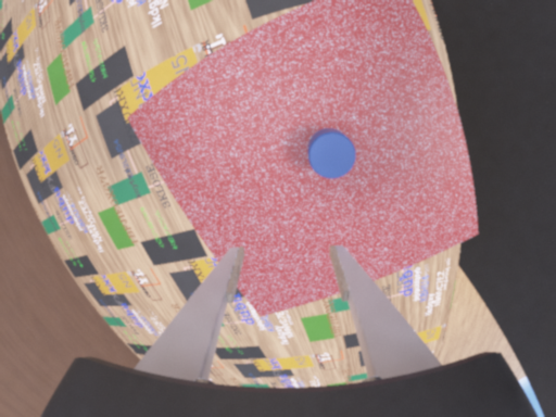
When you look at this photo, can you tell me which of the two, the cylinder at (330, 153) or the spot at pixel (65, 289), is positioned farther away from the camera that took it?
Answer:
spot at pixel (65, 289)
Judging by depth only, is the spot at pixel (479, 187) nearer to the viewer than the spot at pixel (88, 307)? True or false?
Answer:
False
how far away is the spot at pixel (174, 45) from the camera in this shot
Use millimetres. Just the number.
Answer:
241
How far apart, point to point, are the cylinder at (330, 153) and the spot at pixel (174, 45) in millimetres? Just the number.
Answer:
224
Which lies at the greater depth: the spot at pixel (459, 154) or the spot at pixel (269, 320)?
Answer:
spot at pixel (269, 320)
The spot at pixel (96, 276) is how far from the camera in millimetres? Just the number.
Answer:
424
